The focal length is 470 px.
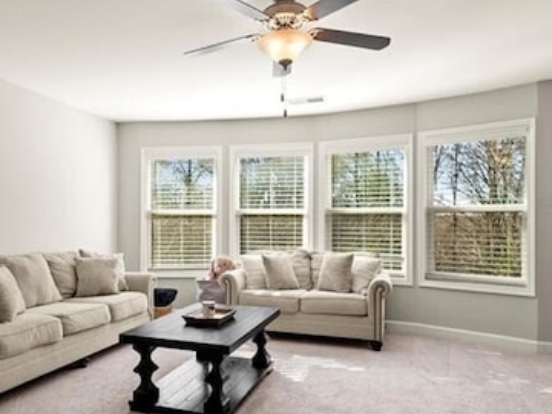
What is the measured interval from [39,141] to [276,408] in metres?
3.78

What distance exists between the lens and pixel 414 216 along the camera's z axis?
5785 millimetres

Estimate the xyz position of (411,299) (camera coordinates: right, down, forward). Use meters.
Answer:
(1.54, 1.09, 5.72)

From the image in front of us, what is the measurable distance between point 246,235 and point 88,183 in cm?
218

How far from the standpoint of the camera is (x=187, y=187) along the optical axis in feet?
21.2

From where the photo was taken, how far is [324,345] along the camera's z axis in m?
4.98

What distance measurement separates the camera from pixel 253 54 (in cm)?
404

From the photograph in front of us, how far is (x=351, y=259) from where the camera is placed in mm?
5528

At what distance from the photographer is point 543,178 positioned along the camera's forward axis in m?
5.12

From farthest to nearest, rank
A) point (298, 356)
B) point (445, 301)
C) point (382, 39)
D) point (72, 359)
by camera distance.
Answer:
point (445, 301) > point (298, 356) > point (72, 359) > point (382, 39)

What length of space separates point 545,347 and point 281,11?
4.20 m

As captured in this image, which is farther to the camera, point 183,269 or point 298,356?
point 183,269

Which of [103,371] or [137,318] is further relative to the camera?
[137,318]

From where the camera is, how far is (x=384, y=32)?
12.1ft

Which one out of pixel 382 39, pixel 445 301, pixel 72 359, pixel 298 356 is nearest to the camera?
pixel 382 39

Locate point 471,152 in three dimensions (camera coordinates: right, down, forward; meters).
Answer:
(2.08, -0.58, 5.56)

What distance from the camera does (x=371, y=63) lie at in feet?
14.3

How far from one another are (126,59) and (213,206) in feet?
9.16

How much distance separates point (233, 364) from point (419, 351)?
197cm

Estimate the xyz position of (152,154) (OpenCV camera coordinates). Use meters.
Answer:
(-1.72, -0.73, 6.43)

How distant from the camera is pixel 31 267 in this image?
405cm

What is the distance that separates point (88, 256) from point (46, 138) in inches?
55.8

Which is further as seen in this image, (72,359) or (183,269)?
(183,269)
